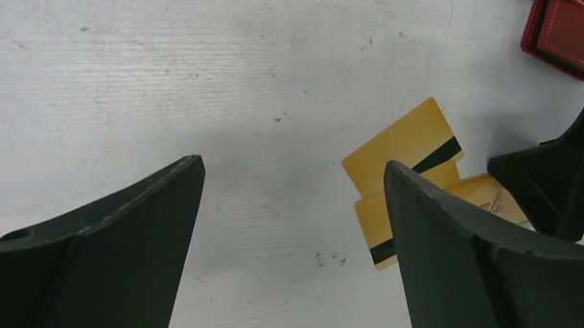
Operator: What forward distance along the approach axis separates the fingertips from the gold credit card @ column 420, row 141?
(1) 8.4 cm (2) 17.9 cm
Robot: (1)
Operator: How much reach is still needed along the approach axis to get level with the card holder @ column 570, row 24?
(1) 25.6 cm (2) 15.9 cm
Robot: (2)
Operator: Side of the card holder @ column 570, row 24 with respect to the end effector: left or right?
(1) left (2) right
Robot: (2)
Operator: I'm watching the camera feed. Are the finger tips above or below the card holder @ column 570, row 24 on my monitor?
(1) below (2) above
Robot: (1)
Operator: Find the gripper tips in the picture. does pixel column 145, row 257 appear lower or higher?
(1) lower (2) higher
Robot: (1)
